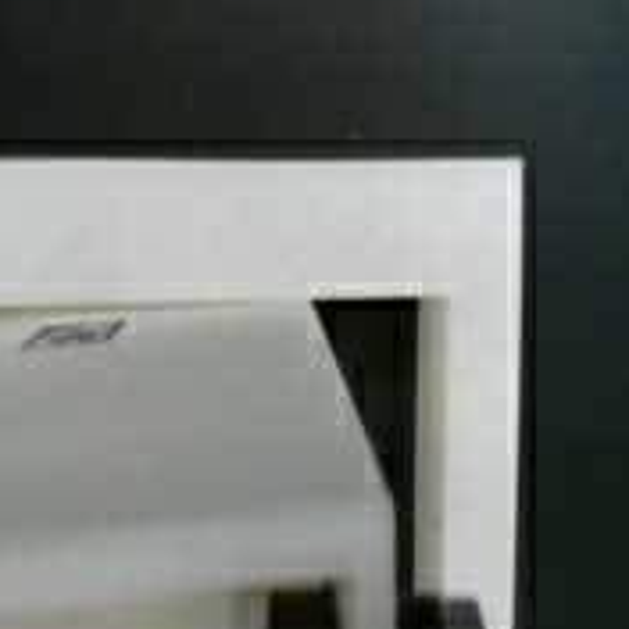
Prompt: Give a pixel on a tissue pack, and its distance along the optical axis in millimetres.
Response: No tissue pack in this image.

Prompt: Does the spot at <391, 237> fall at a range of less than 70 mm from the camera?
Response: No.

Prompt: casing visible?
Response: Yes.

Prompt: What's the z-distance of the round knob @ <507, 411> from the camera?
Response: No round knob visible.

